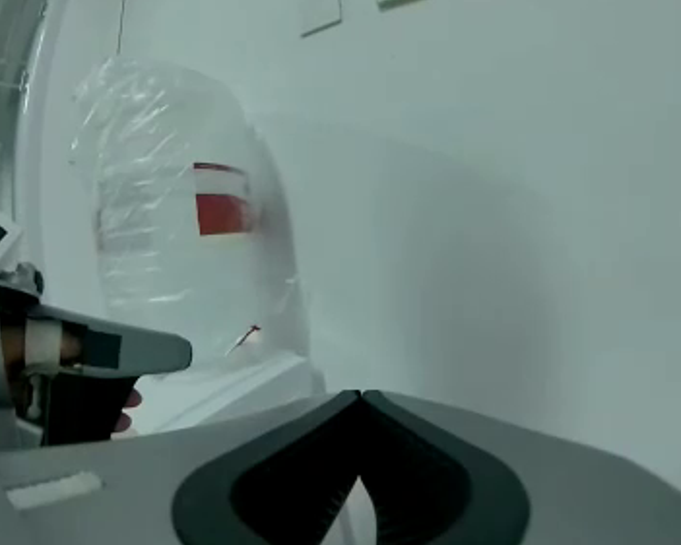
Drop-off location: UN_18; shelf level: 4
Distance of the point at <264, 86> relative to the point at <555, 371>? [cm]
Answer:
67.7 cm.
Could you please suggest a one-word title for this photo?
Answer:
Packaging
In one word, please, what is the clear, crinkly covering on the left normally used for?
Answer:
Protection
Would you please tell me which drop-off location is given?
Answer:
It is UN_18.
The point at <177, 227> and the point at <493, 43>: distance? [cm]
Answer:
48.8 cm.
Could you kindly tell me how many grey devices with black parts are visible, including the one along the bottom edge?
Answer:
There are two of them.
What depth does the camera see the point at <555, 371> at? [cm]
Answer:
32.9 cm.
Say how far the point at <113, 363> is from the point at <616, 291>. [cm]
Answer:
49.3 cm.
